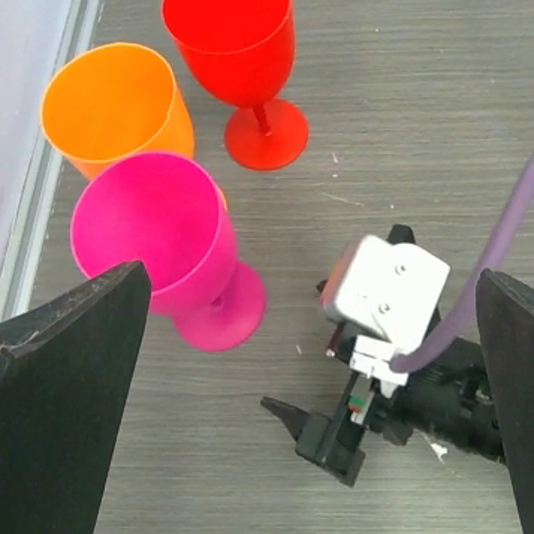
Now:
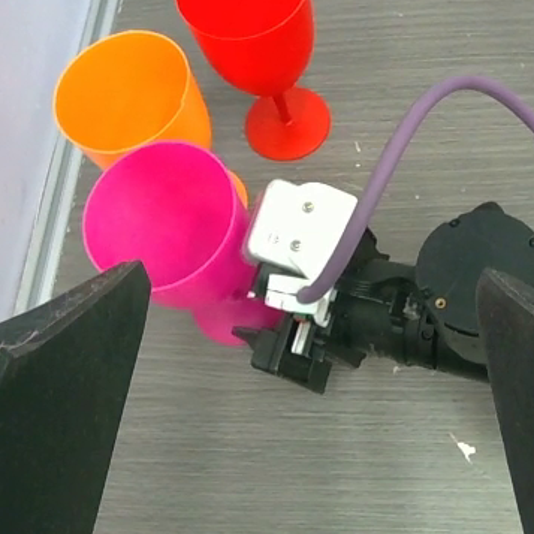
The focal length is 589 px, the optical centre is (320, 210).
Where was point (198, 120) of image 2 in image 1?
[182, 131]
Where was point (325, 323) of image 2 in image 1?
moved
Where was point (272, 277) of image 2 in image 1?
moved
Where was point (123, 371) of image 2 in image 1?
on the gripper
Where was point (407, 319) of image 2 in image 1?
moved
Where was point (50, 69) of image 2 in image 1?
[28, 76]
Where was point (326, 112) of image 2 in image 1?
[304, 124]
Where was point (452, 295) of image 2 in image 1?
moved
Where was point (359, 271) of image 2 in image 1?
moved
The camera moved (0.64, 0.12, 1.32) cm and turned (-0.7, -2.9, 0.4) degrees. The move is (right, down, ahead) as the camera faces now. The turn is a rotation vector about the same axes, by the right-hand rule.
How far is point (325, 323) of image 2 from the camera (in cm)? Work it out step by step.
In image 1: it moved, so can't triangulate
Estimated depth: about 32.2 cm
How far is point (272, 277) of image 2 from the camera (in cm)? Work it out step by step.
In image 1: it moved, so can't triangulate
Estimated depth: about 28.3 cm
